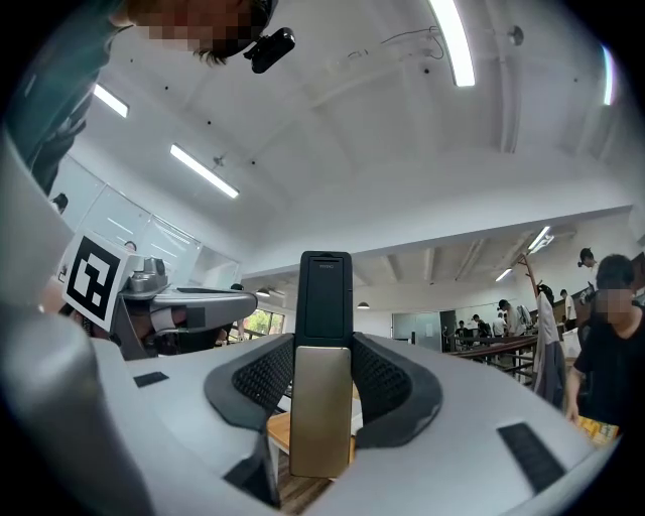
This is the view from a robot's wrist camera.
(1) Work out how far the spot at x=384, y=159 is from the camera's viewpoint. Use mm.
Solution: The spot at x=384, y=159 sits about 2125 millimeters away.
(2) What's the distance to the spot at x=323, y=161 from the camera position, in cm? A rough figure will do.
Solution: It's roughly 231 centimeters from the lens.
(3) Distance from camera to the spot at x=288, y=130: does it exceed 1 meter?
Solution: Yes.
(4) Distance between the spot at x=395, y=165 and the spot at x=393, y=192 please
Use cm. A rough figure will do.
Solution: It's about 64 centimeters.
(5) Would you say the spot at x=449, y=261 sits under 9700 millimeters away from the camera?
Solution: Yes.
